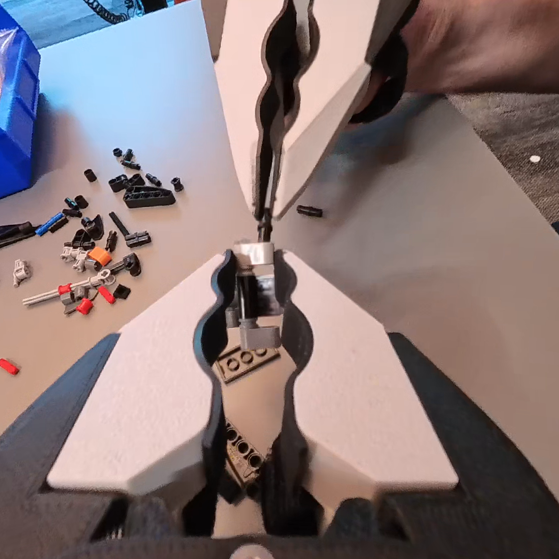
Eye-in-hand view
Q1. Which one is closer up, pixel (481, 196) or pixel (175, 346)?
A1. Pixel (175, 346)

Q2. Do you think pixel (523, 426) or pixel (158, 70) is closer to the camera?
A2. Pixel (523, 426)

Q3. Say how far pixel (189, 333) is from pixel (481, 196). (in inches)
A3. About 8.5 inches

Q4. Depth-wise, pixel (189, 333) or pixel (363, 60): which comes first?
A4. Pixel (189, 333)

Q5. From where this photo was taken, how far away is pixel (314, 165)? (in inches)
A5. About 6.0 inches

